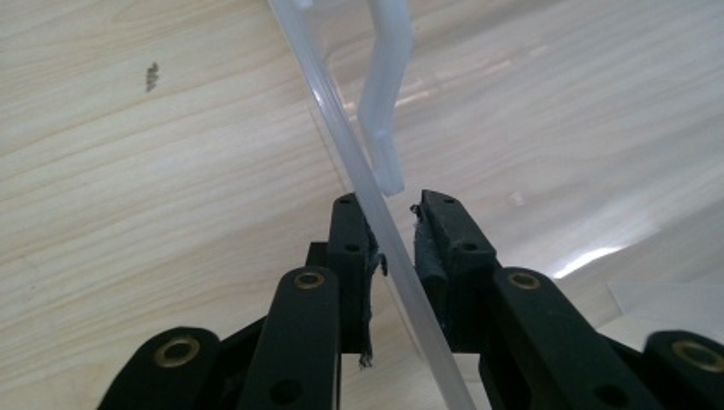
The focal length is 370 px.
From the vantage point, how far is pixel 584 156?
18.5 centimetres

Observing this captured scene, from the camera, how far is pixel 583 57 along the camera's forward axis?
196mm

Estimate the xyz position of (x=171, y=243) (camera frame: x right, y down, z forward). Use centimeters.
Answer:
(-8.8, 1.8, 17.1)

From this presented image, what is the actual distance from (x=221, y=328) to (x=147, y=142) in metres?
0.096

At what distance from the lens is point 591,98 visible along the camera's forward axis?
191 mm

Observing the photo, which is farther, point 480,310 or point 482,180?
point 482,180

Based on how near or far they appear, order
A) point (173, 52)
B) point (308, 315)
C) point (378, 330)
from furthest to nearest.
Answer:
point (173, 52)
point (378, 330)
point (308, 315)

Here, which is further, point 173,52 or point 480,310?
point 173,52

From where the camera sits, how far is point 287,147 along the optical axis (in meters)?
0.181

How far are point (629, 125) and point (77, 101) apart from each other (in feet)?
0.915

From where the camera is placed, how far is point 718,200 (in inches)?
7.22

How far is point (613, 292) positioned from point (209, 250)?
0.191 m

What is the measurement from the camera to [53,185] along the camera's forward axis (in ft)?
0.573

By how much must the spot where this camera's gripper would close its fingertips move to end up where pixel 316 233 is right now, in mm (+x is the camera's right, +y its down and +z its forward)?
(-31, 6, 60)

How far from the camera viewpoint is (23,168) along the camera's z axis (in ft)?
0.576

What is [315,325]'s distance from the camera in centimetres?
6.1

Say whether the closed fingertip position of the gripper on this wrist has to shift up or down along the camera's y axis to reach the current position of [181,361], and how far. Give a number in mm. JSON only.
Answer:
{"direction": "down", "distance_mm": 17}

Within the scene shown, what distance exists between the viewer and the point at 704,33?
0.201 meters

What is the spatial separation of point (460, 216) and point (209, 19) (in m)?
0.175

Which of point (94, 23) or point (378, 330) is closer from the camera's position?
point (378, 330)

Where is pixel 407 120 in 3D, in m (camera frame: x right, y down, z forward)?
(0.023, -0.042, 0.186)

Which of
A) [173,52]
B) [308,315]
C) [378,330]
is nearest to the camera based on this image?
[308,315]

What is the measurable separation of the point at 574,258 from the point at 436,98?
0.103 meters

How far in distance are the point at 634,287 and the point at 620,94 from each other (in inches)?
3.89

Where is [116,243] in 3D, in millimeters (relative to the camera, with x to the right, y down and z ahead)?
(-114, 18, 171)

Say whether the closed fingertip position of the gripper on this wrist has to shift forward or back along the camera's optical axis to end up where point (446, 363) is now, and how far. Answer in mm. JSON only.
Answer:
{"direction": "back", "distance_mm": 36}

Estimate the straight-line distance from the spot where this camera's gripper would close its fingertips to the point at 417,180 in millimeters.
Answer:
72
